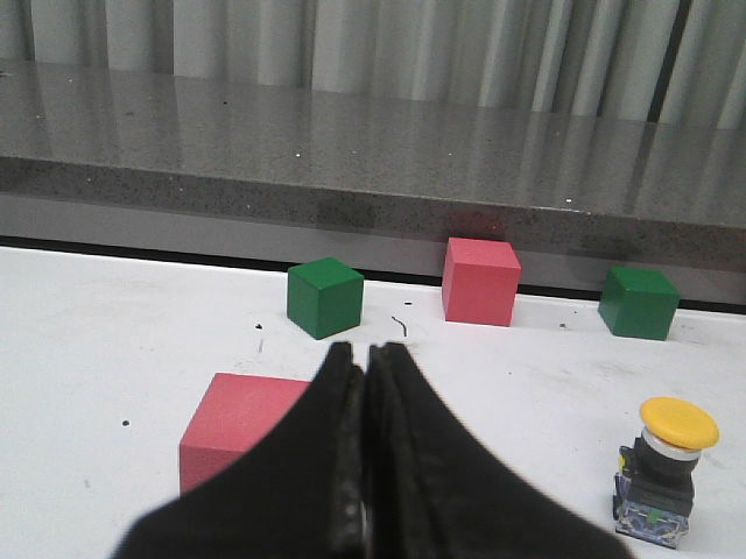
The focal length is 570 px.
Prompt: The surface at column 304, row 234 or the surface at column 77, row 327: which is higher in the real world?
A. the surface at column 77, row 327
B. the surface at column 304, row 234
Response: B

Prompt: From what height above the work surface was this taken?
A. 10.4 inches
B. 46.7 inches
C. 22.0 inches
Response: A

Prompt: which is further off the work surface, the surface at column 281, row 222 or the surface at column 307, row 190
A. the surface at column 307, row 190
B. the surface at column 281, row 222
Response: A

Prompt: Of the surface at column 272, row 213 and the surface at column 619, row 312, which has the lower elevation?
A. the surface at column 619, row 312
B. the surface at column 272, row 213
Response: A

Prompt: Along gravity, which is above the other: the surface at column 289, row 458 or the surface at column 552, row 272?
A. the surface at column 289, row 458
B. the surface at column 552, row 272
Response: A

